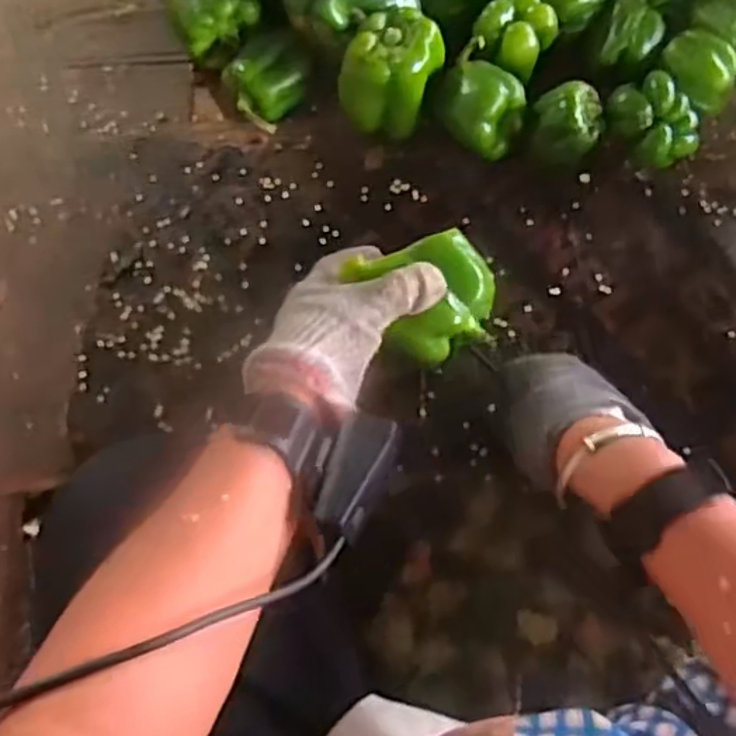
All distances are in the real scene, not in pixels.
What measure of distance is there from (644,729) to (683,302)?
304mm

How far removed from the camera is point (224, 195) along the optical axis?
2.102ft

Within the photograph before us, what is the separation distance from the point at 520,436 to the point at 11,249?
441mm

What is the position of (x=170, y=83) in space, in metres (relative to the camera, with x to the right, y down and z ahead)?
(-0.173, -0.254, 0.706)

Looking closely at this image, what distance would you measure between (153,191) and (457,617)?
42.5 centimetres

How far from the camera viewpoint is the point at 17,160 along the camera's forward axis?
2.241 feet

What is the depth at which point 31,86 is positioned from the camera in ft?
2.315

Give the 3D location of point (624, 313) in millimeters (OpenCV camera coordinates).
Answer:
(197, -43, 593)

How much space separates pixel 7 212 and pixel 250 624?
16.91 inches

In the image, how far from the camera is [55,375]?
0.607 meters

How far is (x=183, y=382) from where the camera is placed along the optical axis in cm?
59.0

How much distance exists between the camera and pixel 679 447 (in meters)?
0.555

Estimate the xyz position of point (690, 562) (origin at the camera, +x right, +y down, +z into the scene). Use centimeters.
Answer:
(15.7, 9.3, 38.1)

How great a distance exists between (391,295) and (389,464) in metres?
0.106

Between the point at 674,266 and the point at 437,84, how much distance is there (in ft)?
0.814

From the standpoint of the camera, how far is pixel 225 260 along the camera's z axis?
2.047ft

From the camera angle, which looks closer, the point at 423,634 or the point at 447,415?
the point at 447,415

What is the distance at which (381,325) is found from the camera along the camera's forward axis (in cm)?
48.9

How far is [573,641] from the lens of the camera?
0.637m
